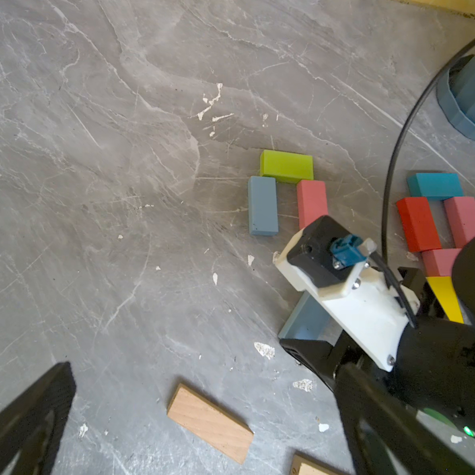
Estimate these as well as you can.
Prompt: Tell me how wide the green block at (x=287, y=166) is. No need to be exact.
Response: 3 cm

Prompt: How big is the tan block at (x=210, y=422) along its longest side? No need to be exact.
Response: 8 cm

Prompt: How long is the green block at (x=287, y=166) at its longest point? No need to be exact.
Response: 6 cm

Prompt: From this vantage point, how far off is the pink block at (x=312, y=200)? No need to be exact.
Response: 30 cm

